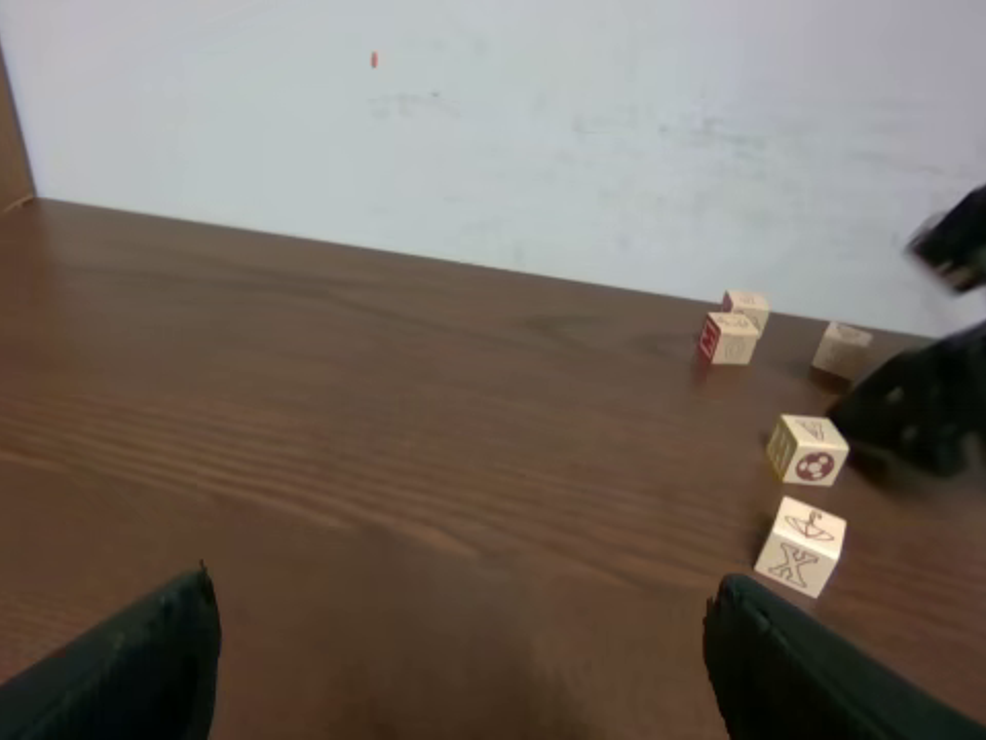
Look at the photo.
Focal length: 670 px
Euclidean distance to the block located at (804, 543) from fingertips ... 267 millimetres
